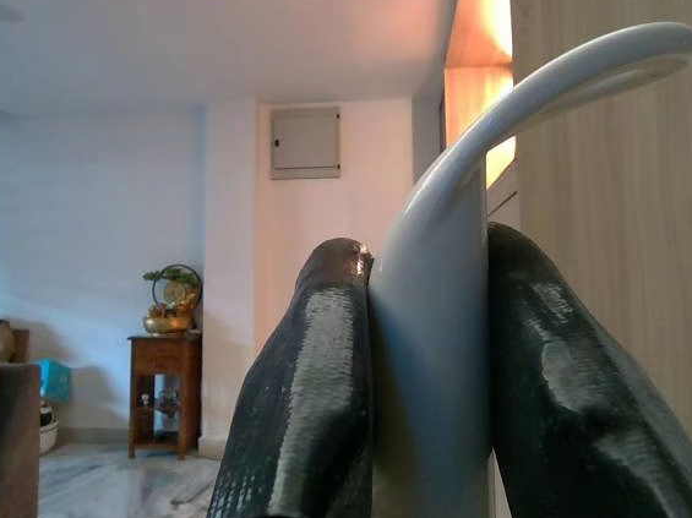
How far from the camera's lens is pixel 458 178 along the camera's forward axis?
7.2cm

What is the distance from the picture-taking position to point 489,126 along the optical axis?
0.230ft

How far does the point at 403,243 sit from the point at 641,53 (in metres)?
0.040

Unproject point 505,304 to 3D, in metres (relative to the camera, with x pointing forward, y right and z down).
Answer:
(0.071, 0.023, 0.006)

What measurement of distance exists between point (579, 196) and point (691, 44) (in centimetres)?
89.5

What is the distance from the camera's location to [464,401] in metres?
0.073

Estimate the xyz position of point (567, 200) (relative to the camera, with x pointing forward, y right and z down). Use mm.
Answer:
(881, 397, -106)

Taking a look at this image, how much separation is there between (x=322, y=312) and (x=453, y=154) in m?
0.030

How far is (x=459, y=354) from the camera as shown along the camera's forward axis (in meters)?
0.072

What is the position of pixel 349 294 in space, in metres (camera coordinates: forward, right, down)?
(0.071, 0.001, 0.005)

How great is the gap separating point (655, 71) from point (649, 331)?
0.981m

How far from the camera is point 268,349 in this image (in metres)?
0.065

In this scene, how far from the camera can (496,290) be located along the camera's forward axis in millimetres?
74

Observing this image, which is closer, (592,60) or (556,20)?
(592,60)

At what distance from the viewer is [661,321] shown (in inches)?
35.02

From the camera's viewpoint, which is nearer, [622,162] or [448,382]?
[448,382]

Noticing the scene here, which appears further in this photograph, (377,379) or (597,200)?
(597,200)

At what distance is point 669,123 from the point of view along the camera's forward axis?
84.0 centimetres

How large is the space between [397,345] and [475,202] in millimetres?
24

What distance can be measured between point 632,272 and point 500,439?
95.2 centimetres

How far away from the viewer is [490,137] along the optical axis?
0.071m
